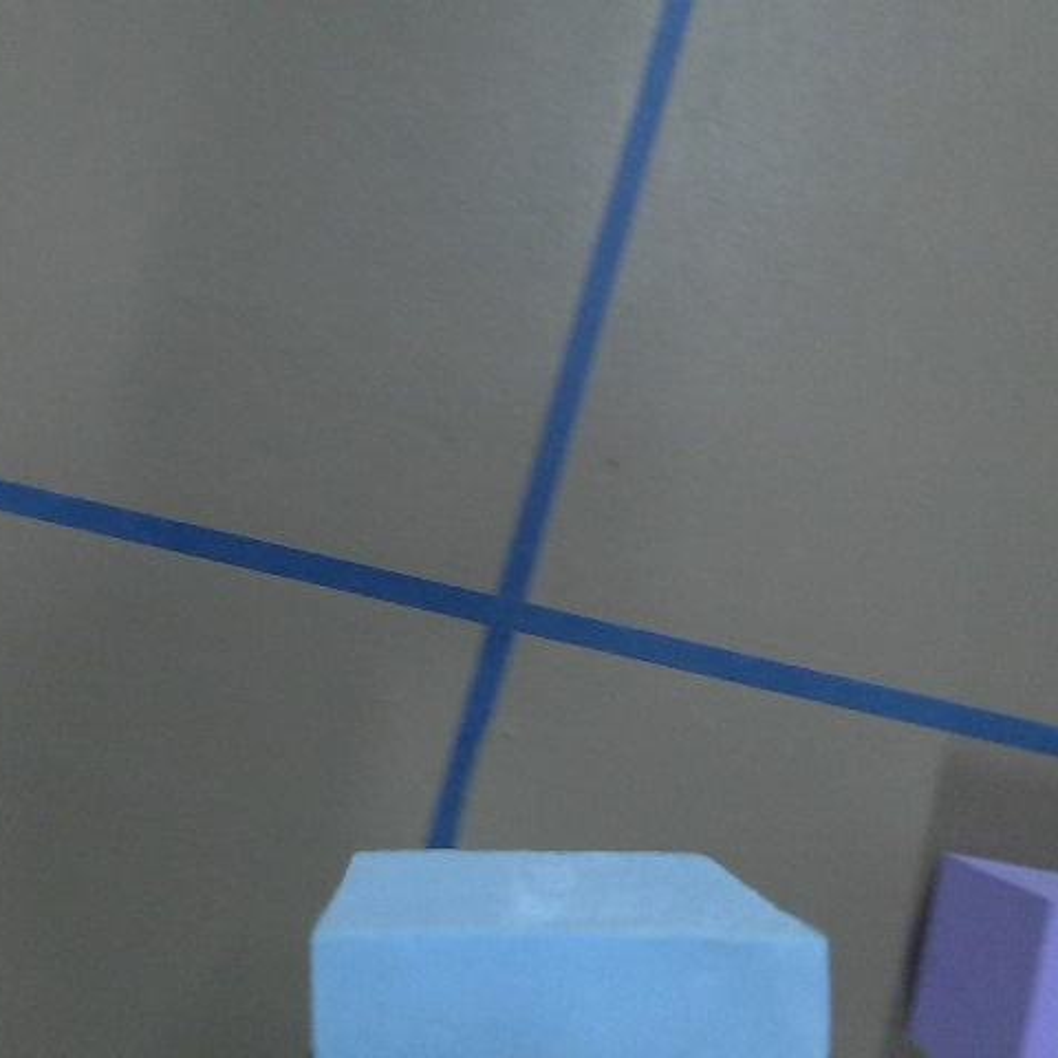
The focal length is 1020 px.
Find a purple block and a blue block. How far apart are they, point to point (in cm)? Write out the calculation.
Purple block: pixel (1041, 959), depth ~ 28.0 cm
Blue block: pixel (448, 953), depth ~ 12.4 cm
Gap in the image plane ~ 17.6 cm
Depth gap = 28.0 - 12.4 = 15.6 cm
Straight-line distance = sqrt(gap in the image plane**2 + depth gap**2) = sqrt(17.6**2 + 15.6**2) = 23.5 cm
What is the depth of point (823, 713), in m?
0.334
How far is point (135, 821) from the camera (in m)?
0.322
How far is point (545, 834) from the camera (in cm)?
32.7
